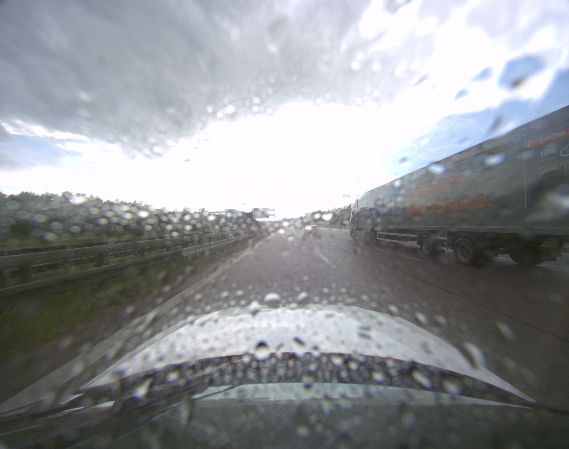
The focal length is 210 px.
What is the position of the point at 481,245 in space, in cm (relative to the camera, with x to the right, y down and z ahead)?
(606, 70, 669)

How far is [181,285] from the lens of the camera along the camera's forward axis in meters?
5.55

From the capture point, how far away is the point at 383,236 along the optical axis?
47.8 feet

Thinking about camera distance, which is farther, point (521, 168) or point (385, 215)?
point (385, 215)

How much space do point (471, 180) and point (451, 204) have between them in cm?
107

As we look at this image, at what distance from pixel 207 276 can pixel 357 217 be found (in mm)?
15764

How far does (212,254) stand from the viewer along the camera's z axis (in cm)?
1043

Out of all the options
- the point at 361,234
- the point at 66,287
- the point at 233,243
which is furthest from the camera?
the point at 233,243

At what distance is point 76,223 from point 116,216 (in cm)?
959

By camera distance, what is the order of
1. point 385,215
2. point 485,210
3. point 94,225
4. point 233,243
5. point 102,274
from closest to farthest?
1. point 102,274
2. point 485,210
3. point 385,215
4. point 233,243
5. point 94,225

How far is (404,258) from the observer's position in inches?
352

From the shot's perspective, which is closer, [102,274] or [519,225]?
[102,274]

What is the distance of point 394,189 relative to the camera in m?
12.1

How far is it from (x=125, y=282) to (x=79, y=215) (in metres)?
71.4

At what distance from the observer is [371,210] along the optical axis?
51.3 feet

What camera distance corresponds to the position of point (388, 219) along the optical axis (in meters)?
13.0

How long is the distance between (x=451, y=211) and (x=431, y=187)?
1584 mm

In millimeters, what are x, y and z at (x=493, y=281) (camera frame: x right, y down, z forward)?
(5180, 1452, 5384)

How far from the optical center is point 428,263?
7.91m

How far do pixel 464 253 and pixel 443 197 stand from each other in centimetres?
220

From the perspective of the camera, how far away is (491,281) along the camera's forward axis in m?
5.36

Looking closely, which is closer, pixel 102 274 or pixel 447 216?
pixel 102 274

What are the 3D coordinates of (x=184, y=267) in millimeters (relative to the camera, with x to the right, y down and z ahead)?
(-3411, 1431, 6970)
